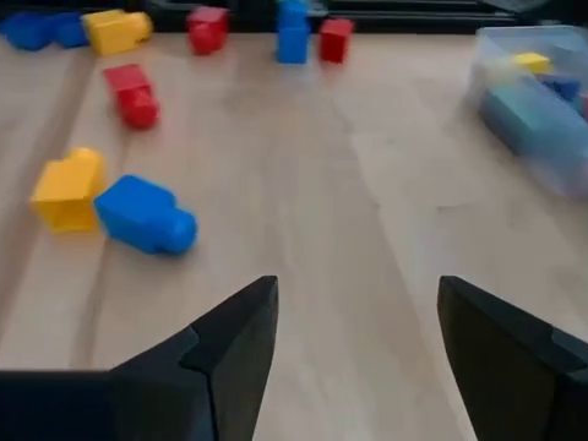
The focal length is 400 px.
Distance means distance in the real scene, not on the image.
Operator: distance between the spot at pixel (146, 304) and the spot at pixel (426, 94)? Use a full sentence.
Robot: The segment joining the spot at pixel (146, 304) and the spot at pixel (426, 94) has a length of 34.2 cm.
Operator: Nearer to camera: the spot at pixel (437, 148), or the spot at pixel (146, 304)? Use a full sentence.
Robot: Of the two, the spot at pixel (437, 148) and the spot at pixel (146, 304), the one nearest the camera is the spot at pixel (146, 304).
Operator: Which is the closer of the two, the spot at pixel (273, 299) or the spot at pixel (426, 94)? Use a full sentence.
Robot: Comparing how far the spot at pixel (273, 299) and the spot at pixel (426, 94) are from the camera, the nearer is the spot at pixel (273, 299).
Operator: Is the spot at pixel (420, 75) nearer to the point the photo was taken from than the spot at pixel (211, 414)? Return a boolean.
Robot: False
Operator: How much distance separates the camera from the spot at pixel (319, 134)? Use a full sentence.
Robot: The camera sees the spot at pixel (319, 134) at a depth of 36.1 cm.
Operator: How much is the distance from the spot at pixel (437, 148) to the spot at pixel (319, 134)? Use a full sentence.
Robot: Between the spot at pixel (437, 148) and the spot at pixel (319, 134), the distance is 10.9 cm.
